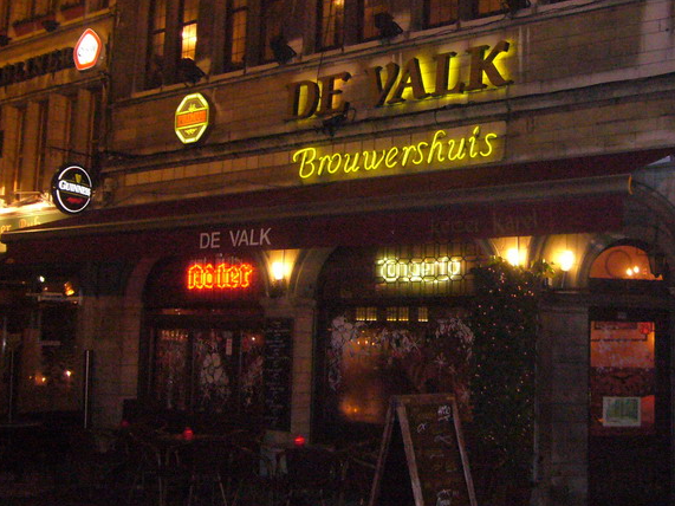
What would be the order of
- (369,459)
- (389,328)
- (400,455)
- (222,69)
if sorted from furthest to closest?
(222,69)
(389,328)
(369,459)
(400,455)

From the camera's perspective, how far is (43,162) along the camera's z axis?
16465 mm

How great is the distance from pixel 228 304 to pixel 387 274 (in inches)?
115

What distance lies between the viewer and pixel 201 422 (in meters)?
13.1

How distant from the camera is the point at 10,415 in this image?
12.5m

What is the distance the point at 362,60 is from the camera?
11690mm

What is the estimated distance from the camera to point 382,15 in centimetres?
1128

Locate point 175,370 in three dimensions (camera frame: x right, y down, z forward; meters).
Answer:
(-2.45, 1.79, 13.77)

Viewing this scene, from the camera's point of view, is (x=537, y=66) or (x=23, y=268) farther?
(x=23, y=268)

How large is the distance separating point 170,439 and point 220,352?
267cm

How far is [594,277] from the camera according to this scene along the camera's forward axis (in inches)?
386

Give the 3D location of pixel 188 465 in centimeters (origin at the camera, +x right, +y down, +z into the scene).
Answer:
(-164, 236, 1004)

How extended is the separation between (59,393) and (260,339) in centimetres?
508

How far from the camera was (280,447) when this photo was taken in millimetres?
11586

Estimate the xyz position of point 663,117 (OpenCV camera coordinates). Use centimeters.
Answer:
(342, -142, 895)

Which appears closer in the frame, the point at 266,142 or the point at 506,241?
the point at 506,241

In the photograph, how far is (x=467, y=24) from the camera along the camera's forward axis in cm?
1066

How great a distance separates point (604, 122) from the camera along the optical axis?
9.38 m

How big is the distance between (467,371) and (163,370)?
18.2 ft

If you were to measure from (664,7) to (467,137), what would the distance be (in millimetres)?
2694

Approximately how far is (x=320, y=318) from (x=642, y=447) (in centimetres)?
449

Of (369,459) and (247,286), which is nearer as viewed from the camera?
(369,459)

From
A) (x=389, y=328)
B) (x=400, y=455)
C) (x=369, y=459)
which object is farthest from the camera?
(x=389, y=328)
